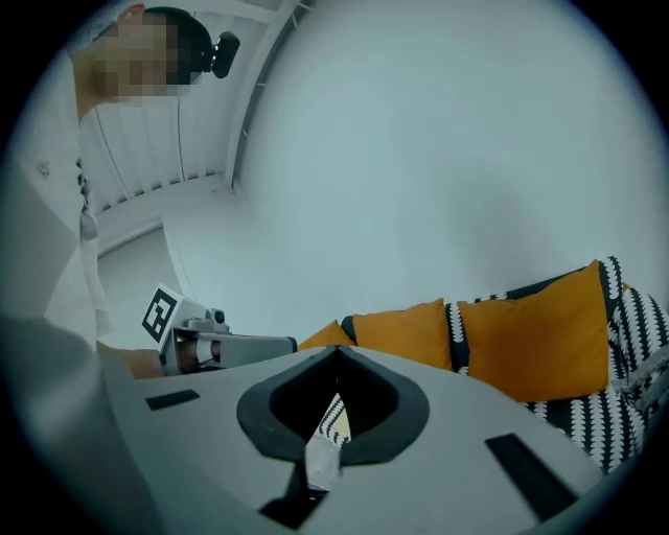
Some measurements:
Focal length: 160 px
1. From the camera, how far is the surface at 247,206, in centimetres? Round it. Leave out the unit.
181
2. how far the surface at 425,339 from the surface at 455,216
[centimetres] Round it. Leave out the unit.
50
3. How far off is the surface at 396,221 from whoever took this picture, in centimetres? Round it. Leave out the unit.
68
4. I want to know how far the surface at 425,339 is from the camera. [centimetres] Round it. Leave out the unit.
57
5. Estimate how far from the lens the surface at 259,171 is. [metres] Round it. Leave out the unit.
1.38
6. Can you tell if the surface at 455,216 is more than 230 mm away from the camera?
Yes.
